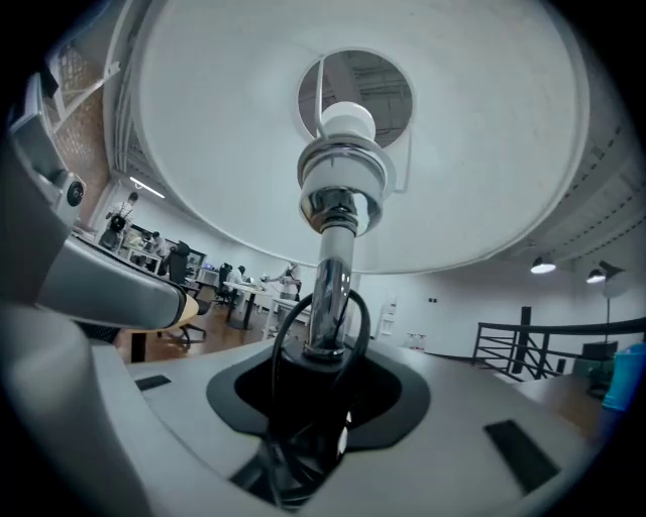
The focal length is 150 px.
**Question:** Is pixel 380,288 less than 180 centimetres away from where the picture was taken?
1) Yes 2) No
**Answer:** 2) No

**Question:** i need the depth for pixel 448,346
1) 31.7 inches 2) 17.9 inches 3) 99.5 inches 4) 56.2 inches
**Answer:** 3) 99.5 inches

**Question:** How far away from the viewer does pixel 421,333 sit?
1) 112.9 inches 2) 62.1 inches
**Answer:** 1) 112.9 inches

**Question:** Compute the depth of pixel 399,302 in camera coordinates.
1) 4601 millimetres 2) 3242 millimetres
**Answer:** 2) 3242 millimetres

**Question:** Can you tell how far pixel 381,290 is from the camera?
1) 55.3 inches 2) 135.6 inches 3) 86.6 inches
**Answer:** 2) 135.6 inches

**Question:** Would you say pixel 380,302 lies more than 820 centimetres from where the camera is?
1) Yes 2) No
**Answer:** 2) No

